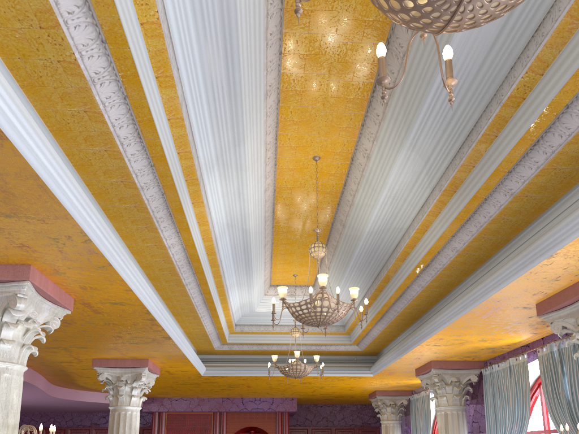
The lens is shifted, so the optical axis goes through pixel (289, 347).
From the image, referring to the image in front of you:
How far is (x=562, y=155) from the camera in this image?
3.82 m

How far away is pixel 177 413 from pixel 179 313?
8.49m

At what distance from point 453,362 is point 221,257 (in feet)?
16.7

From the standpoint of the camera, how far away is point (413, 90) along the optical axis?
4183 mm

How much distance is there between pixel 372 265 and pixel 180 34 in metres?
4.83

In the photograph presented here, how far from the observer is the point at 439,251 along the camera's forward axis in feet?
19.2

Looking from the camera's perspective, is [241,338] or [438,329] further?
[241,338]

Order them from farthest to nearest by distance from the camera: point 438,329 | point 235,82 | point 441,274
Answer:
point 438,329 → point 441,274 → point 235,82

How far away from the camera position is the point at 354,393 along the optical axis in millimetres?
14739

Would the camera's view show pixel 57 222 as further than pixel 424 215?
No

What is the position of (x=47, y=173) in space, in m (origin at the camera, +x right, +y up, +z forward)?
(-1.55, 1.11, 3.10)

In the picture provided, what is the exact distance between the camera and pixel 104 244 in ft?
13.8

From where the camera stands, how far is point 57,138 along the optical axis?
11.8 feet

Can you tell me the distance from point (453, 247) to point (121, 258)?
3672 mm

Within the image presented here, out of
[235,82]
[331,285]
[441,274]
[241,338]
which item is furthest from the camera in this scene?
[241,338]

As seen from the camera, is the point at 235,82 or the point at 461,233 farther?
the point at 461,233

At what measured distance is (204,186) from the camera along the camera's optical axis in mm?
5129

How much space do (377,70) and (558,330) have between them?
11.4ft

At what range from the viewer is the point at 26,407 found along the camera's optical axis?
51.1 feet

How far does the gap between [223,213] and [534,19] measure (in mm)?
3726

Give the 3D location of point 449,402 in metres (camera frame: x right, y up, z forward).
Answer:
(3.18, -1.09, 9.59)

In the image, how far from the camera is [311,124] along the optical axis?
5.18 m

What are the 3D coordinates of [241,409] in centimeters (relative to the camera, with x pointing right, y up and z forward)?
(-158, -205, 1579)
